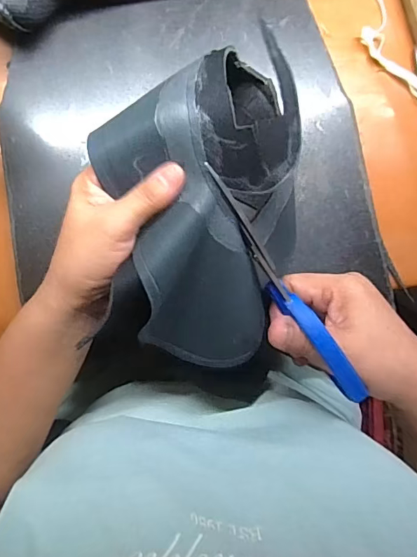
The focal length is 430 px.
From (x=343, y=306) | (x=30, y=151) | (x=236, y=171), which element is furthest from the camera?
(x=30, y=151)

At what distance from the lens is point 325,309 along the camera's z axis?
320 millimetres

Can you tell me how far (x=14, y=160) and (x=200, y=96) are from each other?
0.637 ft

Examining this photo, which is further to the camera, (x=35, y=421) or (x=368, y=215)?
(x=368, y=215)

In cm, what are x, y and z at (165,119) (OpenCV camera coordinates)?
(-2.8, -10.0, 25.6)

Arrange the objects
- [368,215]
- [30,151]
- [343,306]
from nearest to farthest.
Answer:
[343,306] → [30,151] → [368,215]

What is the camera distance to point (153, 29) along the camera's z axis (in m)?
0.365

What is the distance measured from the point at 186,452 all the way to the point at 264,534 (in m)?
0.062

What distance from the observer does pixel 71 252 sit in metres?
0.262

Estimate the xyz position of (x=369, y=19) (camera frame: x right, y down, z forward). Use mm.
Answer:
(149, -249, 410)

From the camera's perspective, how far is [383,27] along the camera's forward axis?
1.345 ft

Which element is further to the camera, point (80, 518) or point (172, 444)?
point (172, 444)

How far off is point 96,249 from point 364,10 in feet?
1.171

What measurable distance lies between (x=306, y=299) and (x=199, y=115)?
0.495 ft

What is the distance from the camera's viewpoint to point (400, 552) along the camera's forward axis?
0.250 m

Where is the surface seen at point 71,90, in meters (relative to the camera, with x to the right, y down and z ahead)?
(-0.124, -0.171, 0.359)

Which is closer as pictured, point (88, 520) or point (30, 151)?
point (88, 520)

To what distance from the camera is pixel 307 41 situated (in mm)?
387

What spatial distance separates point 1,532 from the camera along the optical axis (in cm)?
23.7

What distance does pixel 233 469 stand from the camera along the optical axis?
0.936 ft

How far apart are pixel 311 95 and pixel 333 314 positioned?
200 mm

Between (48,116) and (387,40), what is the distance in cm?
32.8

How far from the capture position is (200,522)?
0.827 ft
